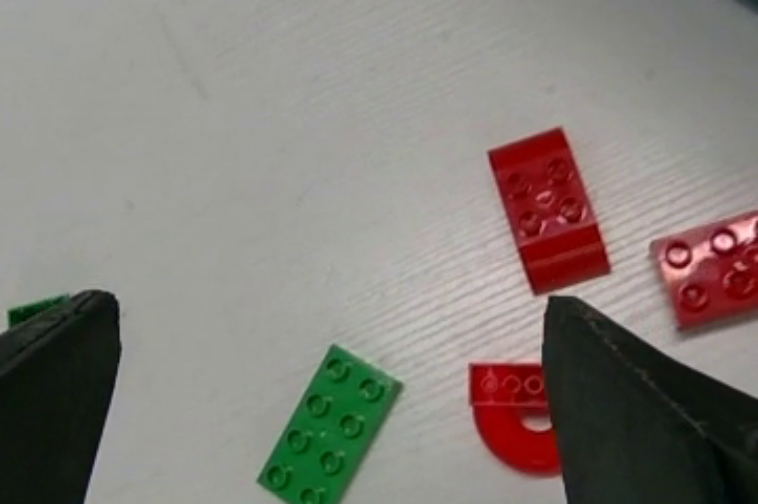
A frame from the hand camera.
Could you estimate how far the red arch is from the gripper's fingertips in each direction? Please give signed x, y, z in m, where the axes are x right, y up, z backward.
(0.065, -0.054, -0.155)
